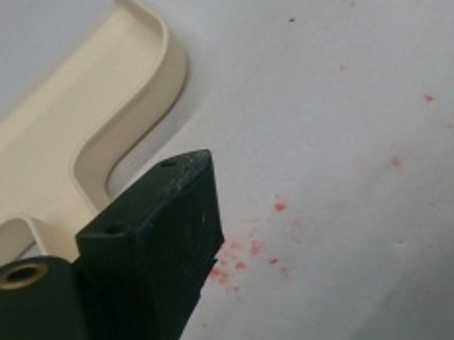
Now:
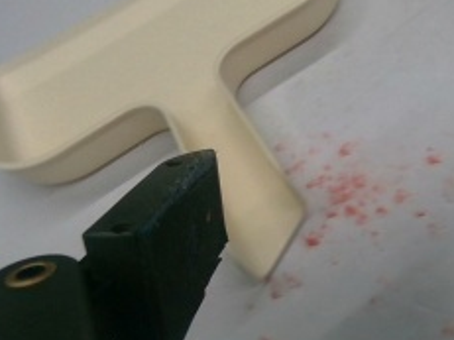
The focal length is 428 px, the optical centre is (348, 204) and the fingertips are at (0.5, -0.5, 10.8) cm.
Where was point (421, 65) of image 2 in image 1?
[263, 118]
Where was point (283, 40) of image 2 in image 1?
[138, 123]
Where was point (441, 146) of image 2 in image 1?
[286, 191]
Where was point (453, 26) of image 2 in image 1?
[287, 74]
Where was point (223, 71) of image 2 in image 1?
[78, 171]
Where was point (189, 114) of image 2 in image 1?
[51, 220]
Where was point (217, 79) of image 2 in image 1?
[73, 180]
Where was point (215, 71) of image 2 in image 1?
[70, 174]
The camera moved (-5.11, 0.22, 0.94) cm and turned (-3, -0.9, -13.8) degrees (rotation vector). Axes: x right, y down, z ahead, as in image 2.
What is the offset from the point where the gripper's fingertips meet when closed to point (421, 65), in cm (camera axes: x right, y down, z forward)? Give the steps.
Same point in image 1: (263, 118)
Lens distortion: small
Corrected for the turn = (263, 118) rotated by (3, 0.9, 13.8) degrees = (295, 78)
Shift in x = 295 − 421 = -126 px
Pixels from centre = 295 − 348 = -53 px
Depth = (focal length × move right − pixels from centre × move ahead) ÷ shift = (428 × (-5.11) − (-53) × 0.94) ÷ (-126) = (-2187.08 − (-49.82)) ÷ (-126) = -2137.26 ÷ (-126) = 17.0 cm
Right of the camera = (x − centre x) × depth ÷ focal length = (421 − 348) × 17.0 ÷ 428 = 2.9 cm
Down from the camera = (y − centre y) × depth ÷ focal length = (65 − 204) × 17.0 ÷ 428 = -5.5 cm
From the fingertips = (right, down, depth) − fingertips = (2.9, -5.5, 17.0) − (0.5, -0.5, 10.8) = (2.4, -5.0, 6.2) cm
Is that point where the fingertips would close? no
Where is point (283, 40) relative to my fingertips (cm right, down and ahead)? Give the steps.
Same point in image 1: (138, 123)
Lens distortion: small
Corrected for the turn = (138, 123) rotated by (3, 0.9, 13.8) degrees = (171, 53)
Shift in x = 171 − 283 = -112 px
Pixels from centre = 171 − 348 = -177 px
Depth = (focal length × move right − pixels from centre × move ahead) ÷ shift = (428 × (-5.11) − (-177) × 0.94) ÷ (-112) = (-2187.08 − (-166.38)) ÷ (-112) = -2020.7 ÷ (-112) = 18.0 cm
Right of the camera = (x − centre x) × depth ÷ focal length = (283 − 348) × 18.0 ÷ 428 = -2.7 cm
Down from the camera = (y − centre y) × depth ÷ focal length = (40 − 204) × 18.0 ÷ 428 = -6.9 cm
From the fingertips = (right, down, depth) − fingertips = (-2.7, -6.9, 18.0) − (0.5, -0.5, 10.8) = (-3.2, -6.4, 7.2) cm
Is that point where the fingertips would close? no
